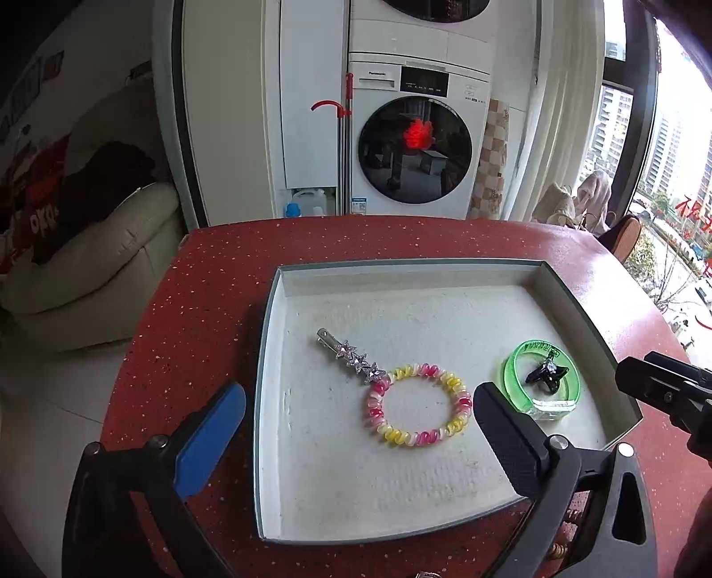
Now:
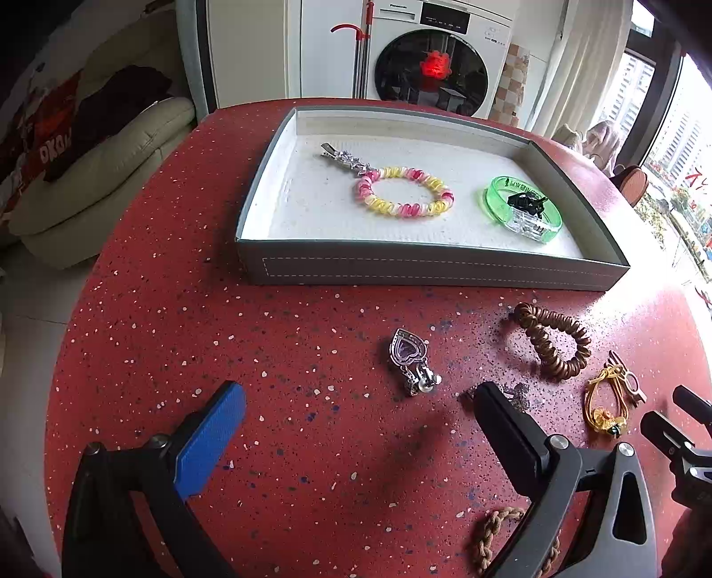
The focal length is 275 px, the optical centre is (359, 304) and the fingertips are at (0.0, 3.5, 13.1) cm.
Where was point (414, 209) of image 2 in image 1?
[432, 436]
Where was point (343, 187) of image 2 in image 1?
[350, 404]
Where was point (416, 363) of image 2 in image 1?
out of view
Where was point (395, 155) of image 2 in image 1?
[401, 333]
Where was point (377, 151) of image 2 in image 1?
[380, 328]
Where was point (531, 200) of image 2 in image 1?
[551, 372]
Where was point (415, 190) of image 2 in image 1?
[429, 393]
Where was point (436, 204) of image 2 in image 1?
[454, 423]
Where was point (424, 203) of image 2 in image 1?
[442, 426]
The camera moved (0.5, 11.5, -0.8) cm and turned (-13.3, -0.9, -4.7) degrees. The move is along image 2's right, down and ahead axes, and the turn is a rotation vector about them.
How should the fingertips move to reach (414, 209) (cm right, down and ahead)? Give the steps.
Match in image 1: (432, 436)
Lens distortion: too large to triangulate
Estimated depth ~ 17.7 cm
Right of the camera ~ 3.7 cm
Down from the camera ~ -6.5 cm
Offset = (right, down, depth) - fingertips = (3.7, -6.5, 17.7) - (0.0, 3.5, 13.1) = (3.7, -10.0, 4.6) cm
Between the fingers? no
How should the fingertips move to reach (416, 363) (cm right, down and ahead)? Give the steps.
Match in image 1: out of view, so can't triangulate
Estimated depth ~ 12.6 cm
Right of the camera = (x - centre x) * depth / focal length = (416 - 359) * 12.6 / 275 = 2.6 cm
Down from the camera = (y - centre y) * depth / focal length = (363 - 304) * 12.6 / 275 = 2.7 cm
Offset = (right, down, depth) - fingertips = (2.6, 2.7, 12.6) - (0.0, 3.5, 13.1) = (2.6, -0.8, -0.5) cm
Between the fingers? maybe
